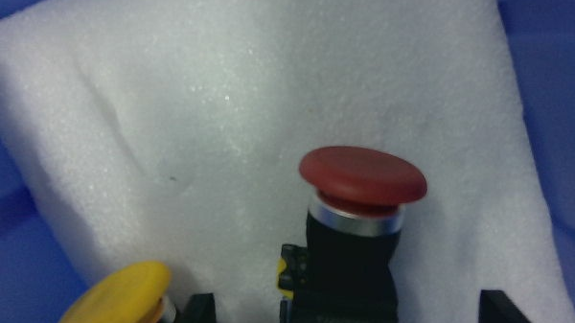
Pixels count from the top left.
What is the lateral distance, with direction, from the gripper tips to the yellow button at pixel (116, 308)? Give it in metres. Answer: left 0.070 meters
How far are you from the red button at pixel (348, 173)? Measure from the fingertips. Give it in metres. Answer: 0.059 meters
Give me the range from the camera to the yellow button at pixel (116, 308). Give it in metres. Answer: 0.132 meters
